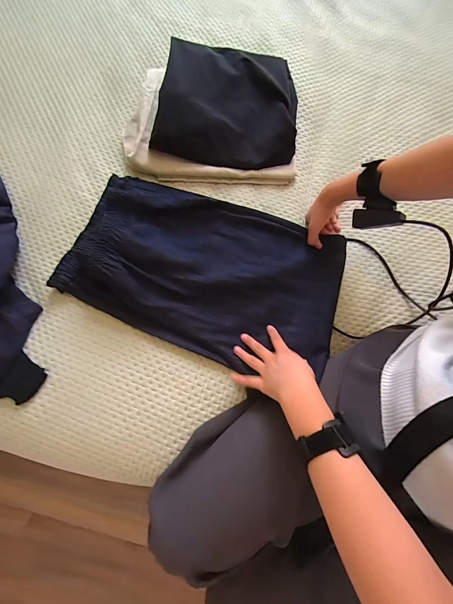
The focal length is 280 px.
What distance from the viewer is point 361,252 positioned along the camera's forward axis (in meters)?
0.543

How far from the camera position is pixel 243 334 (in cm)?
48.2

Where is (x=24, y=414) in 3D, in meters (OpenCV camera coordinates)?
(-0.310, 0.172, 0.432)

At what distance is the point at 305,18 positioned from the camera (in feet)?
2.394

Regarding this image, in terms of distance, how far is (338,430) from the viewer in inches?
11.41

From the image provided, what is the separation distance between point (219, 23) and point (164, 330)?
0.812 metres

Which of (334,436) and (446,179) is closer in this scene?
(334,436)

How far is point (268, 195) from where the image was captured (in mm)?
579

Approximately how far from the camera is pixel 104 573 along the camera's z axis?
2.521ft

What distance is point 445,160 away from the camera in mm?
325

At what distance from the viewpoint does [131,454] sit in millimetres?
431

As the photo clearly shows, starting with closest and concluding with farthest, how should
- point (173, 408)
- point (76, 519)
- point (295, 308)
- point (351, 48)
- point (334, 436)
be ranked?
point (334, 436), point (173, 408), point (295, 308), point (351, 48), point (76, 519)

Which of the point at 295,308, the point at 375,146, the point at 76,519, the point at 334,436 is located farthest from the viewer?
the point at 76,519

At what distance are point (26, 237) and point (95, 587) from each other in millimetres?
917

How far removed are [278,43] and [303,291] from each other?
67.6 cm

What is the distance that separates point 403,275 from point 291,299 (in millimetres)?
226

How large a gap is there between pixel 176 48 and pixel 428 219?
612mm

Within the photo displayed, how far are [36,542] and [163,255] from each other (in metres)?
0.900

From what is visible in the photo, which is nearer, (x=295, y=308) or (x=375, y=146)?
(x=295, y=308)

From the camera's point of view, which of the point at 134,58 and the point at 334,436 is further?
the point at 134,58

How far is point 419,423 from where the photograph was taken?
0.289m

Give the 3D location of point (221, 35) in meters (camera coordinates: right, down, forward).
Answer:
(-0.012, -0.683, 0.721)

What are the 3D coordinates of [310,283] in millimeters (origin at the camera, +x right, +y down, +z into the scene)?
(151, -34, 510)
